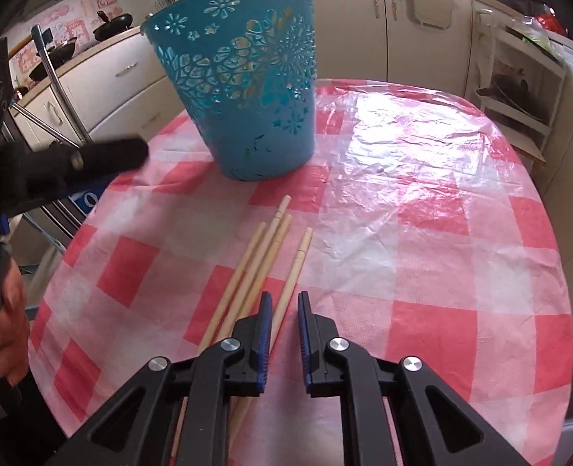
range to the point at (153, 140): 29.4 cm
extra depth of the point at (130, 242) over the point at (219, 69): 6.5 cm
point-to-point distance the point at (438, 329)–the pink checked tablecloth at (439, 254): 5.0 cm
